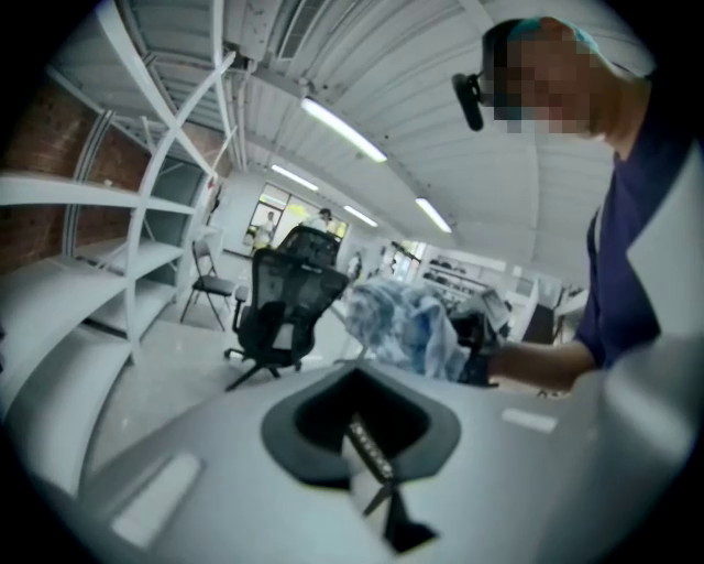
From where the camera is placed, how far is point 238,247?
13.869 ft

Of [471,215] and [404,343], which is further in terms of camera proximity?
[471,215]

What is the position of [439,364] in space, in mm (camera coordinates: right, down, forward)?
(67, 63, 113)

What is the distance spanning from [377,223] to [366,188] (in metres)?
1.20

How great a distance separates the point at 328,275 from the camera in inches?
32.19

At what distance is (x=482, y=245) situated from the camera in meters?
3.43

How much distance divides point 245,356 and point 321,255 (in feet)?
3.16

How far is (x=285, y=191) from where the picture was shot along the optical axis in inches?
172.58

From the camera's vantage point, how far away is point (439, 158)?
1739 millimetres

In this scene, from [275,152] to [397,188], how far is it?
2535mm

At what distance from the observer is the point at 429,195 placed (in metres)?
2.71

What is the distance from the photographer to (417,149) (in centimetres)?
176.8

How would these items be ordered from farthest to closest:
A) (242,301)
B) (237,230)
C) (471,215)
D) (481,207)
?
(237,230), (471,215), (481,207), (242,301)

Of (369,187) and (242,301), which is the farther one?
(369,187)

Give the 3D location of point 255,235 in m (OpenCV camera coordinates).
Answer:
(-2.861, -1.404, 4.391)

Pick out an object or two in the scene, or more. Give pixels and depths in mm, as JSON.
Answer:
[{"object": "cloth", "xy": [402, 321], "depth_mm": 161}]

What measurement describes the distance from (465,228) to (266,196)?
206.83 inches

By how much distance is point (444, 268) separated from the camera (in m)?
3.81
